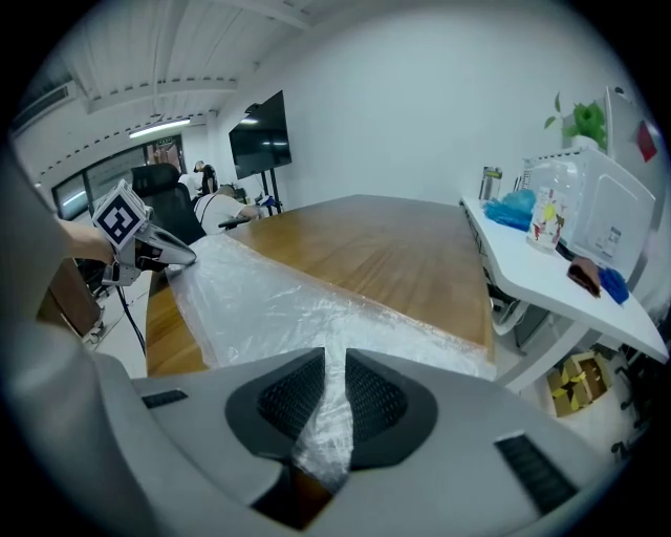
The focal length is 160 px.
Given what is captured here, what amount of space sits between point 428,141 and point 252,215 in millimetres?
1646

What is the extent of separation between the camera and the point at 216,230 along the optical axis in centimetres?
129.5

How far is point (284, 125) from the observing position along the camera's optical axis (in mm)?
1052

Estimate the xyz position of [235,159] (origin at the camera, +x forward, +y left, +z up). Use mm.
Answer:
(1651, 1314, 1389)

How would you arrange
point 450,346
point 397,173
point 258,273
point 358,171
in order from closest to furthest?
point 450,346, point 258,273, point 397,173, point 358,171

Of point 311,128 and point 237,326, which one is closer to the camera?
point 237,326

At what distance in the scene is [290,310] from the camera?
15.1 cm

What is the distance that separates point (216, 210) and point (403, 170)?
166.0cm

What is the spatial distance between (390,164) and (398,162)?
0.231 feet

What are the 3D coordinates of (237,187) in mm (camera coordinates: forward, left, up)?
(2682, 1952, 1561)

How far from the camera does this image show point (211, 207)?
1.207 m

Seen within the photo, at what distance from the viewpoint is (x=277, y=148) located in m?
1.224

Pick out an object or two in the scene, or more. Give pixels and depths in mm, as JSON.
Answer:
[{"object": "bag", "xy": [273, 300], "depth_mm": 165}]

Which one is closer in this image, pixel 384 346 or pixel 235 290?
pixel 384 346

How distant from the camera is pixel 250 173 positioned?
1608mm

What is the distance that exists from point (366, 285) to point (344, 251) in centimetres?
9.2

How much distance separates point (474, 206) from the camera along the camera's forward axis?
504mm

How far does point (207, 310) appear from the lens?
15.3 centimetres
